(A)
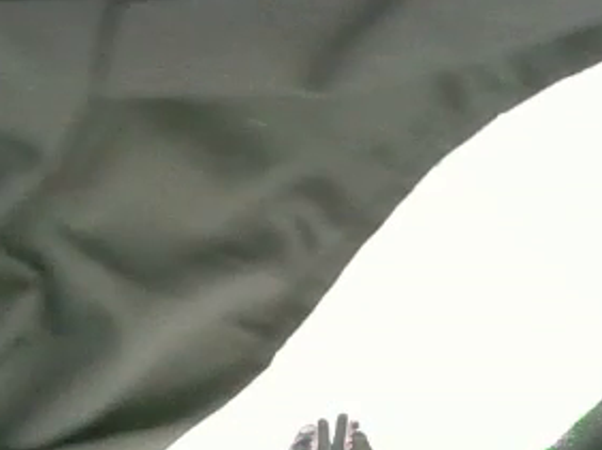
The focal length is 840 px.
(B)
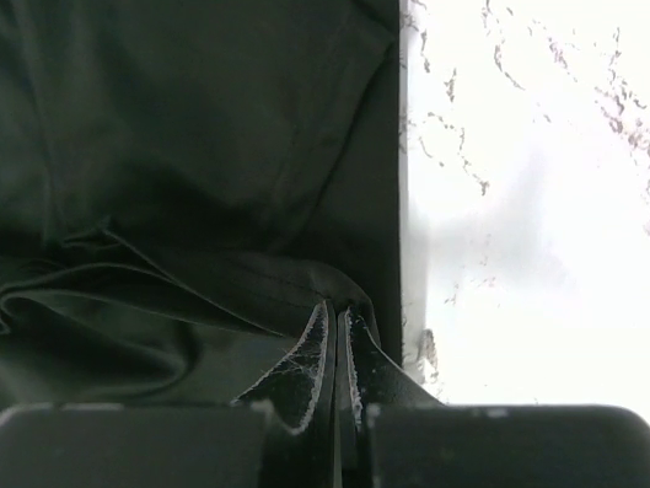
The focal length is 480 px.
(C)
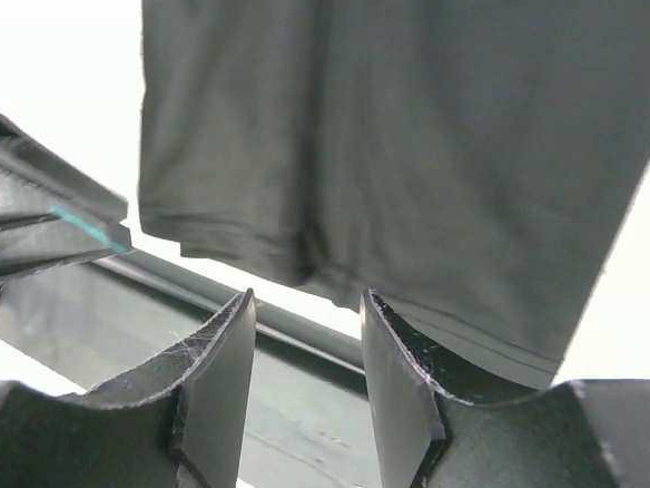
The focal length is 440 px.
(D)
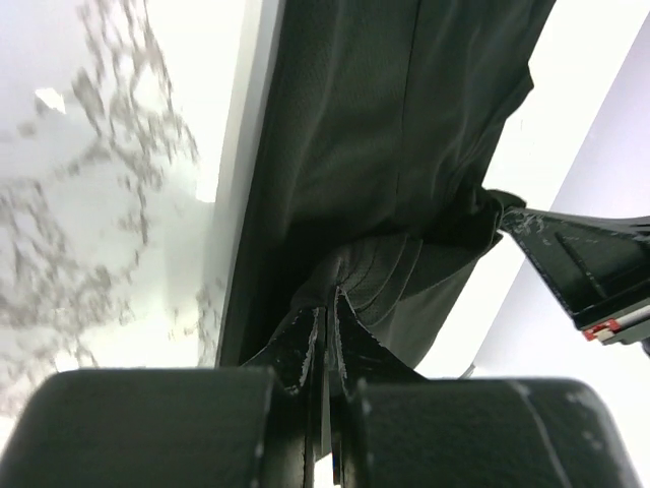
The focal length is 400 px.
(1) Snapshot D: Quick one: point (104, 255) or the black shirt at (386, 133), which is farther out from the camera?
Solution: Between the black shirt at (386, 133) and point (104, 255), the one lying at greater depth is the black shirt at (386, 133).
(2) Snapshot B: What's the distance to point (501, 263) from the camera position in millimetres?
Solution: Point (501, 263) is at a depth of 160 millimeters.
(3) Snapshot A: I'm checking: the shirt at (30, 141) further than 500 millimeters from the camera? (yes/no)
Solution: No
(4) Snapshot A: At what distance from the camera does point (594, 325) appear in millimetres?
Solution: Relative to the camera, point (594, 325) sits at a depth of 349 millimeters.
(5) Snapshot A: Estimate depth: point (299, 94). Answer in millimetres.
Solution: Looking through the camera, point (299, 94) is about 273 millimeters away.
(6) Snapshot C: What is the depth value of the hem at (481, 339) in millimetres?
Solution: Along the camera's viewing axis, the hem at (481, 339) is 202 millimeters out.
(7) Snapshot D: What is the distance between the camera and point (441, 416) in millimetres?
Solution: The estimated depth of point (441, 416) from the camera is 31 millimeters.
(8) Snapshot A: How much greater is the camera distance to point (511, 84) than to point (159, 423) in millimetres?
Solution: Along the depth axis, point (511, 84) lies beyond point (159, 423) by 50 millimeters.
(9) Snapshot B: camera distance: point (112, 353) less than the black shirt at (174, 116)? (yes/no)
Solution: No
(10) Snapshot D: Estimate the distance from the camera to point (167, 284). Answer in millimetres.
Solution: The distance from the camera to point (167, 284) is 127 millimeters.
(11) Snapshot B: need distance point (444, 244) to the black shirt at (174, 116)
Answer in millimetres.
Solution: The vector from point (444, 244) to the black shirt at (174, 116) has a length of 113 millimeters.
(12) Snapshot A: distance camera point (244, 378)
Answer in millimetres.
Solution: The z-distance from the camera to point (244, 378) is 276 millimeters.
